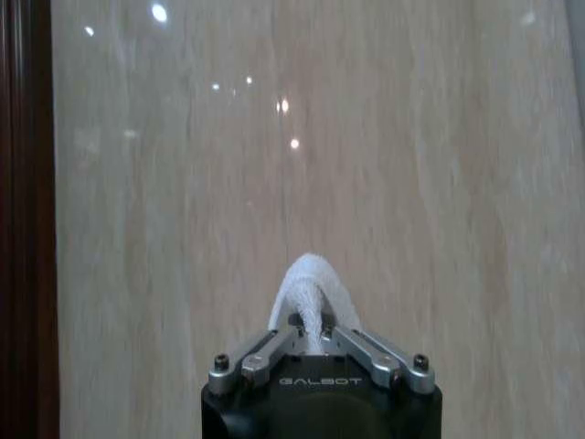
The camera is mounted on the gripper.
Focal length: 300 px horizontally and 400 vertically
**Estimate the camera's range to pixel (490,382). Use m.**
0.263

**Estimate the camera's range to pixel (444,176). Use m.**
0.276

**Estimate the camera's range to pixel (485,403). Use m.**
0.262

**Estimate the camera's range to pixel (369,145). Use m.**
0.283

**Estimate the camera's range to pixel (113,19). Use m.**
0.309

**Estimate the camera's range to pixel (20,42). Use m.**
0.292

